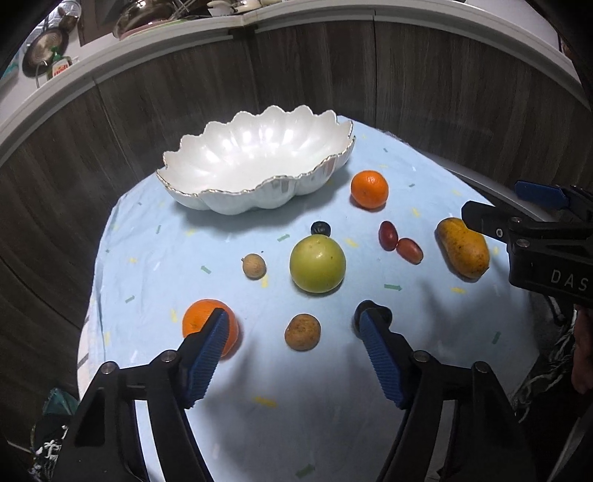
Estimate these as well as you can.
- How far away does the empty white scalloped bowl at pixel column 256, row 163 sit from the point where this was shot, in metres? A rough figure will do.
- The depth is 0.35m.
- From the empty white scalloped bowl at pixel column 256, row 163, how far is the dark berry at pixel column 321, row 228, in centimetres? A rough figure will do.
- Best guess: 19cm.
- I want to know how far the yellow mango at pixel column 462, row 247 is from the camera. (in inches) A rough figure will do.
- Roughly 7in from the viewpoint.
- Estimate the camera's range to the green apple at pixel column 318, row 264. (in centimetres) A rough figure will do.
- 17cm from the camera.
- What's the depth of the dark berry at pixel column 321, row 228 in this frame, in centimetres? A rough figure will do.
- Somewhere near 23cm.
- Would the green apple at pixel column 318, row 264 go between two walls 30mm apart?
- no
